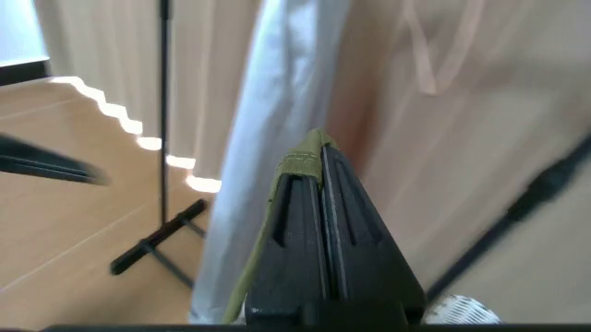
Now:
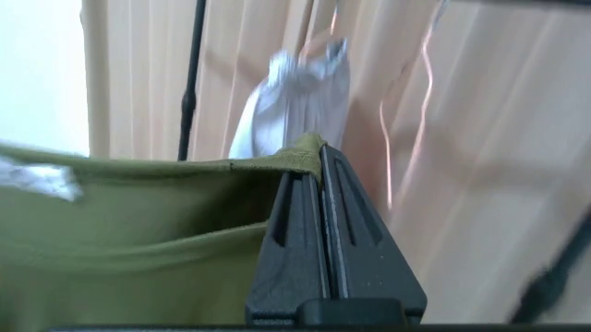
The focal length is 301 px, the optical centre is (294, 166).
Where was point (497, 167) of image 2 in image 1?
[509, 66]
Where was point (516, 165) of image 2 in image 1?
[530, 64]
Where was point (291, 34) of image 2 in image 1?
out of view
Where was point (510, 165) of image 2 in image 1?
[523, 64]
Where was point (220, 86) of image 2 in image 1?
out of view
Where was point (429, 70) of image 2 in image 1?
out of view
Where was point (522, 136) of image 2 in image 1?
[545, 30]
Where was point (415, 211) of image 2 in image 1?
[415, 114]
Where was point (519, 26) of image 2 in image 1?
out of view
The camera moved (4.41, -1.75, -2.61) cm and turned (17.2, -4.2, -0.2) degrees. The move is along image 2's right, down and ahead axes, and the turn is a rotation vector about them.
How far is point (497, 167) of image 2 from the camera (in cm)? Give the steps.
In image 1: (509, 66)
Lens distortion: small
Corrected for the turn = (509, 66) rotated by (-17.2, 4.2, 0.2) degrees = (532, 158)
Disparity in x = 532 - 497 = 35 px
Pixels from centre = 532 - 294 = 238 px
Depth = (focal length * move right - pixels from centre * move ahead) / disparity = (301 * 4.41 - 238 * (-2.61)) / 35 = (1327.41 - (-621.18)) / 35 = 1948.59 / 35 = 55.7 cm
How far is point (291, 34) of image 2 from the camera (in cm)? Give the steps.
In image 1: out of view, so can't triangulate
Estimated depth ≈ 66.1 cm
